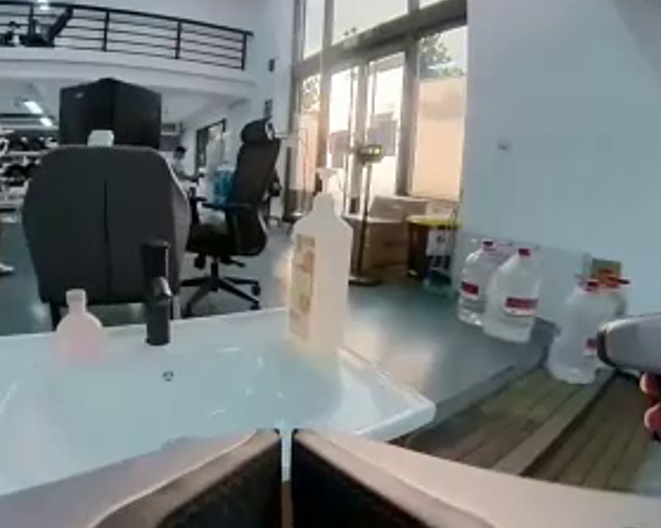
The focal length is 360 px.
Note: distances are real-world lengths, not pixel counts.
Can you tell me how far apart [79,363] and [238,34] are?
6.886 m

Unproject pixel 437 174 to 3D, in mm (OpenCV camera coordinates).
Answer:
(1091, -903, 3545)

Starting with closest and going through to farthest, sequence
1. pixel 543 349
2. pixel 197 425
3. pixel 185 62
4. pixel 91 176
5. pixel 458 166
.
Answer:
pixel 197 425, pixel 91 176, pixel 543 349, pixel 458 166, pixel 185 62

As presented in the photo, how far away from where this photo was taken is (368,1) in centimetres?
399.6

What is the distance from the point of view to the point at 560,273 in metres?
2.226

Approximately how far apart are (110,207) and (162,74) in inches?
223.64

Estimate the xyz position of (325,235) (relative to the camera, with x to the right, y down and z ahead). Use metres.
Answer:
(-0.007, -0.046, 0.574)

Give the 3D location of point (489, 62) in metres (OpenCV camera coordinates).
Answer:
(1.348, -1.639, 2.645)

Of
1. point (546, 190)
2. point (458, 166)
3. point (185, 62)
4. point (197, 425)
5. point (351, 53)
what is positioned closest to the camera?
point (197, 425)

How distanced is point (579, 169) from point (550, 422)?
1.747 meters

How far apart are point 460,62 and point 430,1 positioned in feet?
2.825

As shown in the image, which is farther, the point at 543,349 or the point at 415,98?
the point at 415,98

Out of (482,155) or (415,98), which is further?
(415,98)

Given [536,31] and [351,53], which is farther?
[351,53]

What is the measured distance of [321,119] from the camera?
16.004ft

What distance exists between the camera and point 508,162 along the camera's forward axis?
2647 millimetres

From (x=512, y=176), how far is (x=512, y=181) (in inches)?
1.46

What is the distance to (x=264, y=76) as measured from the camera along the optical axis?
5526mm

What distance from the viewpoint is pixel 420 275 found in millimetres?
3093

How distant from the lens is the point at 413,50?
3541mm

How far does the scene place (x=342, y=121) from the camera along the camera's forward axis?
180.40 inches

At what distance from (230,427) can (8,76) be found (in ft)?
21.559

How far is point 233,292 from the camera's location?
2.117 metres
